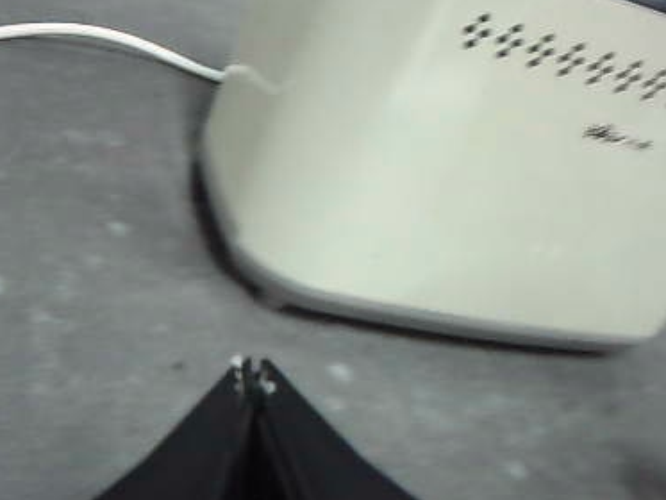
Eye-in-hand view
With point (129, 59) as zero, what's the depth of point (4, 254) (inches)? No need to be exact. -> -8 inches
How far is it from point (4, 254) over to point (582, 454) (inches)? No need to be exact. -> 10 inches
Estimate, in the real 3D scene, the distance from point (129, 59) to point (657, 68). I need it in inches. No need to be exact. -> 13 inches
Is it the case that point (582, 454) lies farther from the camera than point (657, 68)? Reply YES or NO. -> YES
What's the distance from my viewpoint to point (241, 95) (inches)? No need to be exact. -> 14 inches
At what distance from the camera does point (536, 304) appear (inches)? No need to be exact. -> 15 inches
